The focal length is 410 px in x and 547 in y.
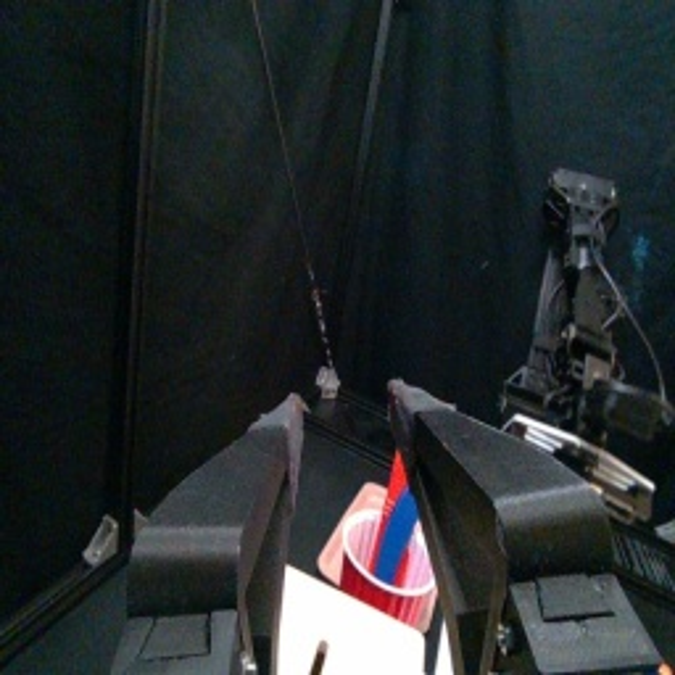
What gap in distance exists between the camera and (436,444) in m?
0.101

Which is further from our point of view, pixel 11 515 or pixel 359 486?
pixel 359 486

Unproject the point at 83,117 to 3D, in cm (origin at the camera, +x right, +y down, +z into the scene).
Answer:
(-24.2, -15.9, 38.3)

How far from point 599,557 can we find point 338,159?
2.849ft

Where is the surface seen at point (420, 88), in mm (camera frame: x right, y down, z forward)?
(180, -428, 917)

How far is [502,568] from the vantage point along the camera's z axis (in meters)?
0.073

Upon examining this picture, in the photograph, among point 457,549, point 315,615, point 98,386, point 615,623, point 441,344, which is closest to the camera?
point 615,623

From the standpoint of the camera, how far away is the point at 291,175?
0.724 meters

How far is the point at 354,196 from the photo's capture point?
96.6 cm

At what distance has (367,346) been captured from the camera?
1031 millimetres

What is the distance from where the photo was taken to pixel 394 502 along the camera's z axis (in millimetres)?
475

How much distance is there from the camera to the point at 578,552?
72 millimetres

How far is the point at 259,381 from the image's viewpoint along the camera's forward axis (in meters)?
0.778

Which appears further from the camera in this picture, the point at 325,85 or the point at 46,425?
the point at 325,85

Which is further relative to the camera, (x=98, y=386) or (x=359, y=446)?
(x=359, y=446)

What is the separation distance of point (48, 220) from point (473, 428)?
418 mm

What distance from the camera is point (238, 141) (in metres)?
0.586

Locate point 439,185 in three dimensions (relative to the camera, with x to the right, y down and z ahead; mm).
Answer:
(222, -265, 923)

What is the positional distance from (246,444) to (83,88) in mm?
398

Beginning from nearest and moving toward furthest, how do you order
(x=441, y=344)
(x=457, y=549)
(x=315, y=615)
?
(x=457, y=549)
(x=315, y=615)
(x=441, y=344)

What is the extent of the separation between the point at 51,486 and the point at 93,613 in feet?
0.385

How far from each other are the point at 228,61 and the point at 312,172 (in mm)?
273

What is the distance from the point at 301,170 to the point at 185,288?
0.303 meters
